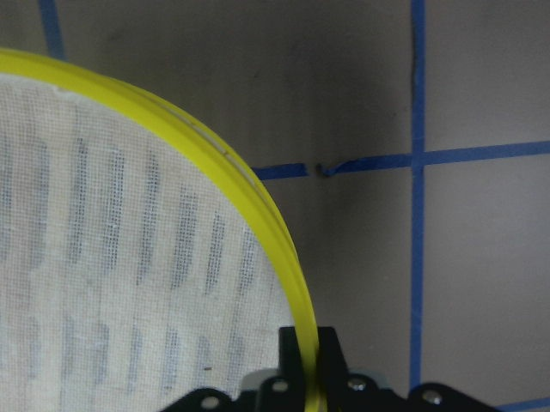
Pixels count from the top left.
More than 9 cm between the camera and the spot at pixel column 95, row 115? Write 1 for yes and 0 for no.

1

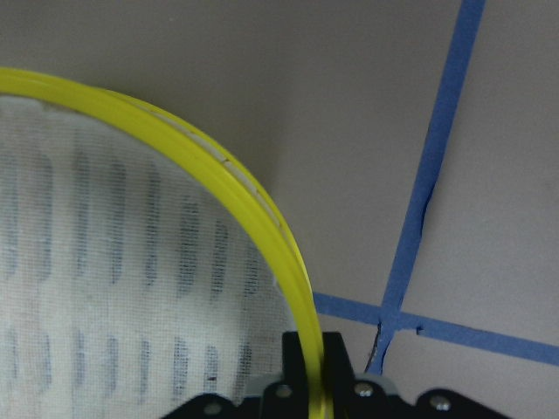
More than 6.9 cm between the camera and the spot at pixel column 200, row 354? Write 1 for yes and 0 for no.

1

